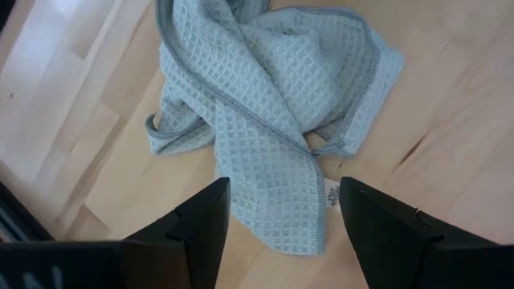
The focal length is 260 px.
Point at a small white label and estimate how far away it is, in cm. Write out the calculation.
Pixel: (331, 184)
Edges: (331, 180), (332, 208)
Span in pixels = √((332 - 331)² + (208 - 180)²) = 28 px
Physical span ≈ 2.4 cm
Depth = focal length · physical span / span in pixels = 260 · 2.4 / 28 = 22.3 cm
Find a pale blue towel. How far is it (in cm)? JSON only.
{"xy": [281, 73], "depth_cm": 21.4}
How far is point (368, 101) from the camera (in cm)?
19.7
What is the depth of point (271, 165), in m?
0.210
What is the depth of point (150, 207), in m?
0.270
